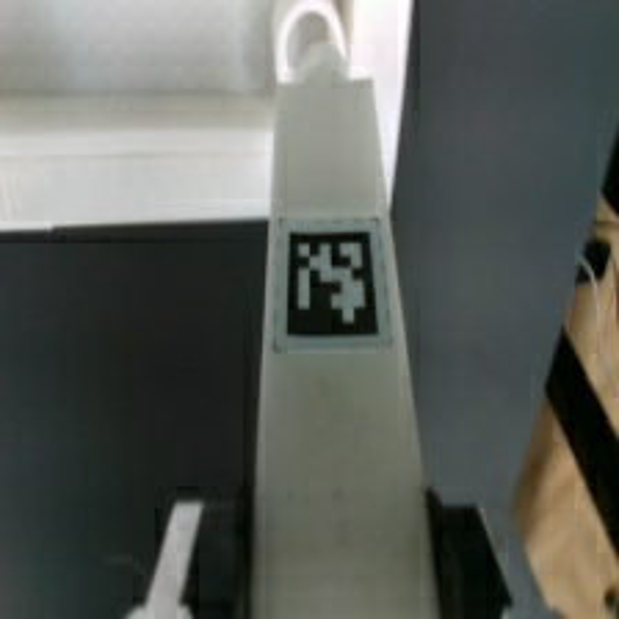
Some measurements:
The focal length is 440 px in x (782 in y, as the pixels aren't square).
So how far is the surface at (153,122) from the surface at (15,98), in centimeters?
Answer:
6.7 cm
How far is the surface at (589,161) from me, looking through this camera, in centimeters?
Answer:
27.8 cm
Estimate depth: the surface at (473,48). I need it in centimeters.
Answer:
24.2 cm
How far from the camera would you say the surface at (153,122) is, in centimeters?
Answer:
21.7 cm
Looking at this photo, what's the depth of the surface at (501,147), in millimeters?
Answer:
265 mm
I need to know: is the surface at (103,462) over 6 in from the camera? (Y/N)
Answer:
Y
